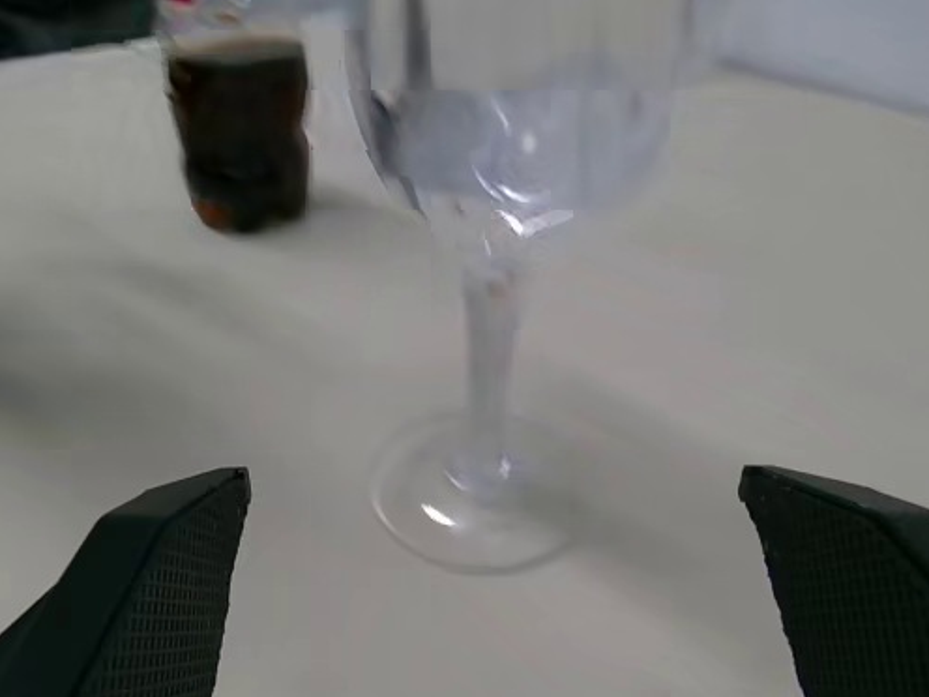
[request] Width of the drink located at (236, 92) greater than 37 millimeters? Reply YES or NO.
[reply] YES
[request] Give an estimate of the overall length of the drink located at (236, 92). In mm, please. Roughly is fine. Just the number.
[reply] 85
